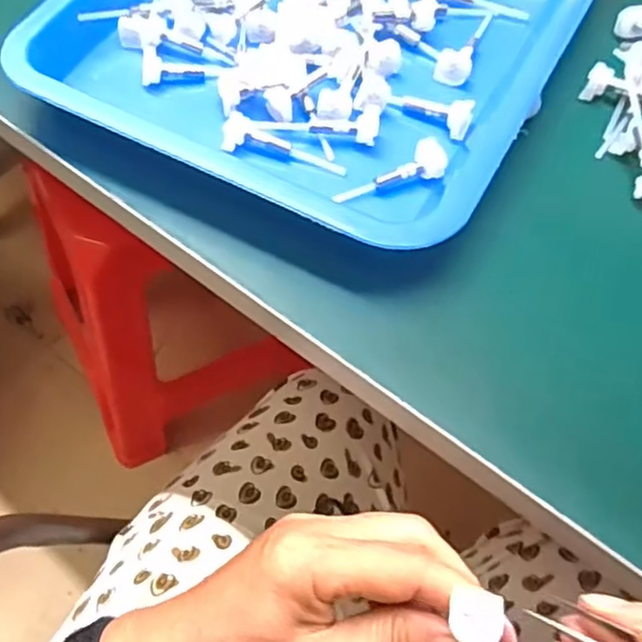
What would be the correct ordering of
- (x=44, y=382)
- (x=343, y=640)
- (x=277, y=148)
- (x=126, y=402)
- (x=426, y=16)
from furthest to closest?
1. (x=44, y=382)
2. (x=126, y=402)
3. (x=426, y=16)
4. (x=277, y=148)
5. (x=343, y=640)

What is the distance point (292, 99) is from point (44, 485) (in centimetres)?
91.0

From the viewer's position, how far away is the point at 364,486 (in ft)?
1.785

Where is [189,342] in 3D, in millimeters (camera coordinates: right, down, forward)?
(-229, 37, 1112)

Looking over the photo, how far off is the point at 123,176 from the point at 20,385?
881mm

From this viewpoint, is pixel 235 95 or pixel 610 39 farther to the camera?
pixel 610 39

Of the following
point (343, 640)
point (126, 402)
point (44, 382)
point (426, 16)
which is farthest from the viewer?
point (44, 382)

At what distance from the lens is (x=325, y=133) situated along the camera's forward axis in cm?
36.2

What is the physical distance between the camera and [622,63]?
16.12 inches

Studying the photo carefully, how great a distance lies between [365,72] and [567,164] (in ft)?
0.381

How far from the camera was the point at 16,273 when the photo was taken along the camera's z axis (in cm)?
115.9

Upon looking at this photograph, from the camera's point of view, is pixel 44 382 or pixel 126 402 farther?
pixel 44 382

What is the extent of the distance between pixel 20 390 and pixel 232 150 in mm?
904

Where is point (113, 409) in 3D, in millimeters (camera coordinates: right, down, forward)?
(-290, 123, 883)

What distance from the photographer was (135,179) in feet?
1.135

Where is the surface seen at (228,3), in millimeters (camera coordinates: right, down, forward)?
(-59, -189, 403)

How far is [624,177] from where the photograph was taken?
1.233 ft

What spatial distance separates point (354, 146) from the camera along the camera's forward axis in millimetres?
365

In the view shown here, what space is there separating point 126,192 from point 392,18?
18.6cm

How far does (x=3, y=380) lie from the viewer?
109.5 centimetres

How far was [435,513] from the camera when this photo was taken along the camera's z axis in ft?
1.987

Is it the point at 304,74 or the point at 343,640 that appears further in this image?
the point at 304,74

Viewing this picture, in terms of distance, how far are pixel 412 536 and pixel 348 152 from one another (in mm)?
200
